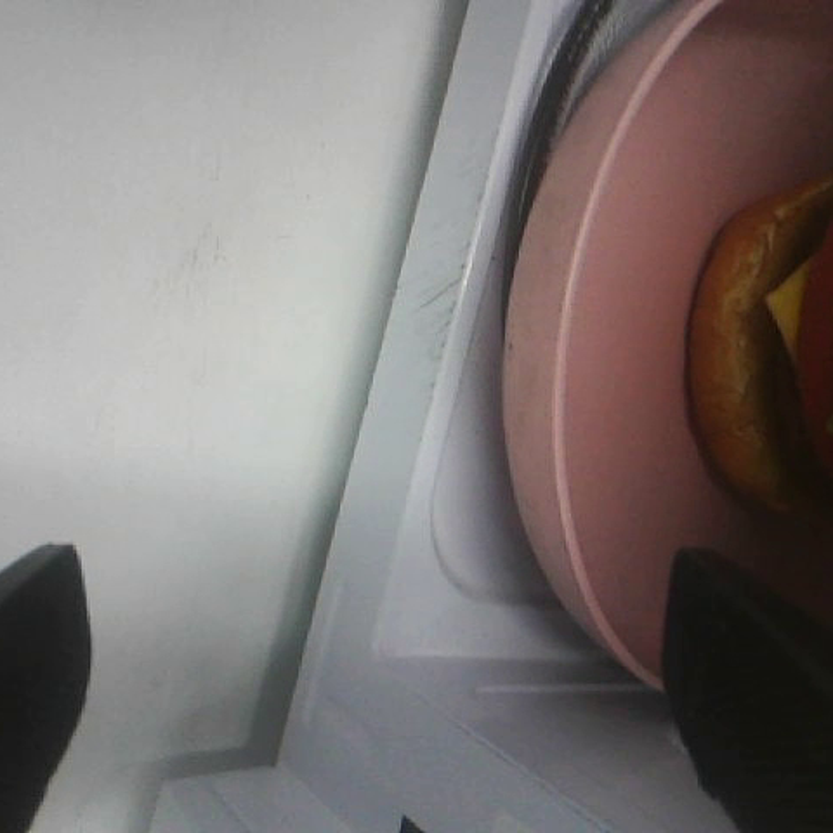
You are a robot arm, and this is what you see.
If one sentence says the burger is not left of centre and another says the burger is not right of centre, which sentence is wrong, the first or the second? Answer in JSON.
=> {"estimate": "the second"}
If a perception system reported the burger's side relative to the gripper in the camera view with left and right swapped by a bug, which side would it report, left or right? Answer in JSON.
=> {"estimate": "left"}
